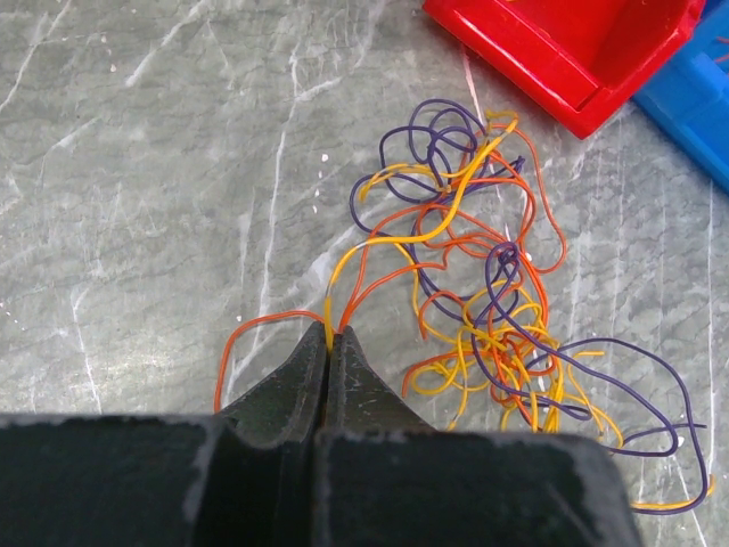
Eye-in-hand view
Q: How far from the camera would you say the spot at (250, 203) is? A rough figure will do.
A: Depth: 24 centimeters.
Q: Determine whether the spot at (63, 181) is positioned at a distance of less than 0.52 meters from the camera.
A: yes
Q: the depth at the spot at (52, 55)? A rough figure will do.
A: 23 centimeters or so.
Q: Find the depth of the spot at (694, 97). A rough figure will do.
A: About 29 centimeters.
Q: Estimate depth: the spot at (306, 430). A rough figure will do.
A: 7 centimeters or so.
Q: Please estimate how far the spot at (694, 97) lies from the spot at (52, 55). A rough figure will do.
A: roughly 35 centimeters
